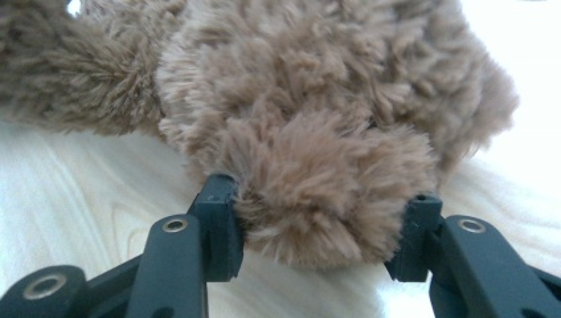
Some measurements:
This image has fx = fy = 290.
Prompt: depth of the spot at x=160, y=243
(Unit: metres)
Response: Approx. 0.060 m

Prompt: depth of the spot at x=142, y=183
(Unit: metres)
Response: Approx. 0.188 m

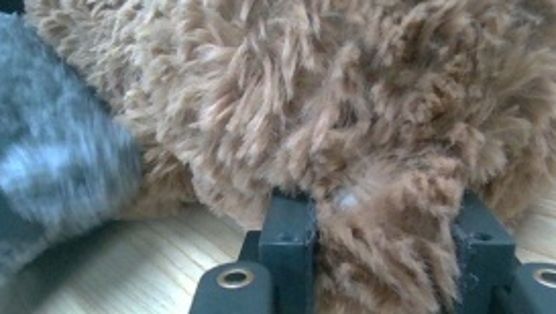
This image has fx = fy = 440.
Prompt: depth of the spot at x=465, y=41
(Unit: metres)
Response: Approx. 0.075 m

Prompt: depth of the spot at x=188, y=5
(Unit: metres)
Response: Approx. 0.091 m

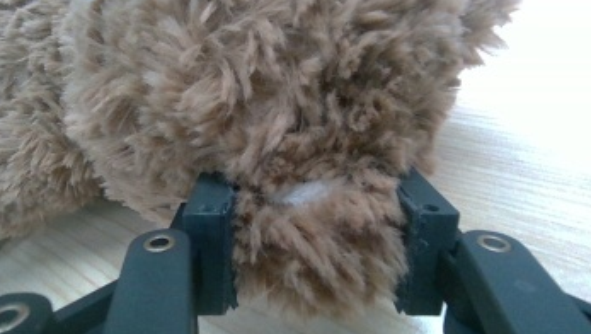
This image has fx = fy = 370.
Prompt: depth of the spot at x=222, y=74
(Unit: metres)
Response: Approx. 0.073 m

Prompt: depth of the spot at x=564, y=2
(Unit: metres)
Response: Approx. 0.209 m

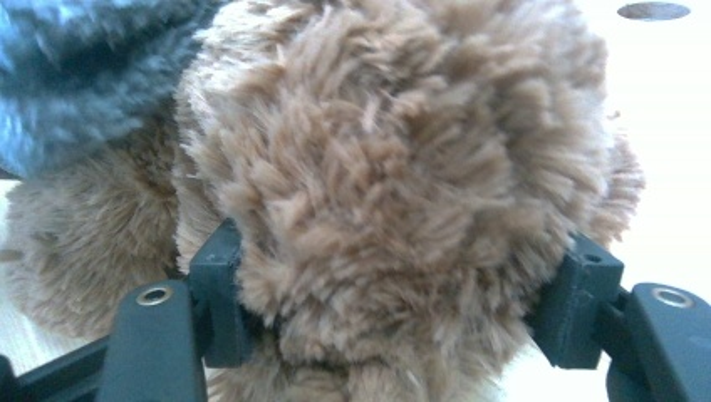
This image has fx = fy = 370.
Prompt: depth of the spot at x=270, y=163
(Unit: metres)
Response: Approx. 0.072 m

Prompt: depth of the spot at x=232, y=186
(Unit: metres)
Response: Approx. 0.074 m

